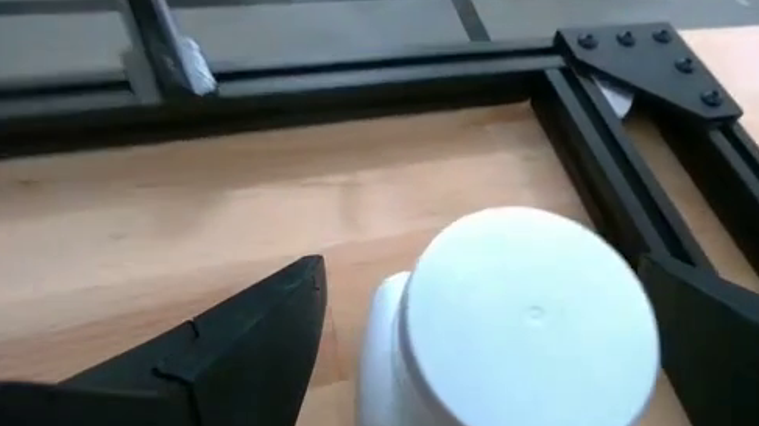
Prompt: Estimate the distance between the fingertips and the white bottle at (510, 336).
Response: It's 3.7 centimetres.

